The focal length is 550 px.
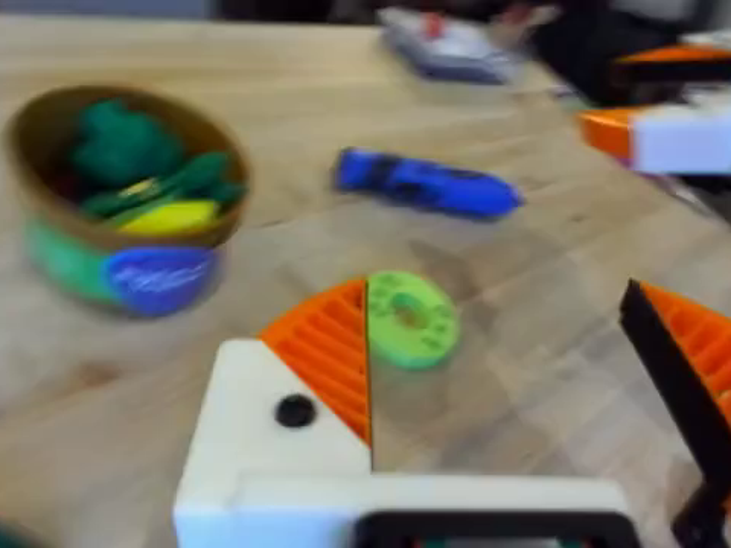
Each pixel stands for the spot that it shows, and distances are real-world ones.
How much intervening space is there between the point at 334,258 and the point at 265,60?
31.5cm

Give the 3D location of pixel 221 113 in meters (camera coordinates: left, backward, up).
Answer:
(0.145, -0.561, 0.162)

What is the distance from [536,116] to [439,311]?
53.2 cm

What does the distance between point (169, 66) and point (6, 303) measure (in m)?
0.333

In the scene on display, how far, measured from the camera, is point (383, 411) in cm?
40.4

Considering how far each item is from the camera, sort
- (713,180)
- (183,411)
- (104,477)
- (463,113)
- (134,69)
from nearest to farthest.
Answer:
(104,477) < (183,411) < (134,69) < (463,113) < (713,180)

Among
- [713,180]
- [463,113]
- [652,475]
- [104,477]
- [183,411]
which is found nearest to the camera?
[104,477]

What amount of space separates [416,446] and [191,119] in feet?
0.920

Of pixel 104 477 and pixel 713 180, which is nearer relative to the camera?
pixel 104 477

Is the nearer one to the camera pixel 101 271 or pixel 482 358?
pixel 101 271

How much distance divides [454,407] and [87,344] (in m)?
0.266

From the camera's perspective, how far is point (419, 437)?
1.319 feet

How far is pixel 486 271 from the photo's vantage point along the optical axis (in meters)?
0.561

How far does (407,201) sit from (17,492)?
0.418 meters

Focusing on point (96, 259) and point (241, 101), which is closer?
point (96, 259)

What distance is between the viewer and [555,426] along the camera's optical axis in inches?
18.19

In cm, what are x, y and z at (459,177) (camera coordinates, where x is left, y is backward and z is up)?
(-9.7, -57.4, 10.0)

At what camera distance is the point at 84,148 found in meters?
0.364

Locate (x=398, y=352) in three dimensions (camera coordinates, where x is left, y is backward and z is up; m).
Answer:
(-0.025, -0.424, -0.060)

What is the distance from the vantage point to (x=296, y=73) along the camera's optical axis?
0.672 metres

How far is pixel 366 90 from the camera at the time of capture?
0.711m

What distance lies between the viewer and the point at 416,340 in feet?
1.432

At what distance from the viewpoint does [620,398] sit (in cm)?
51.7
